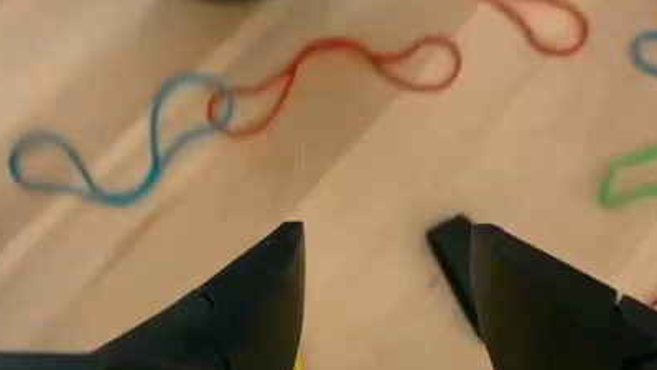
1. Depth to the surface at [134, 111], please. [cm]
28.1
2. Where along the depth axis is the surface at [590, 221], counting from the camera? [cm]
26.7
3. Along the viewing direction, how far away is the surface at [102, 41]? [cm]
29.1
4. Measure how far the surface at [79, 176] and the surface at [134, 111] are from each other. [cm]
4.4
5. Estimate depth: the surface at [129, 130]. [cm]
27.8
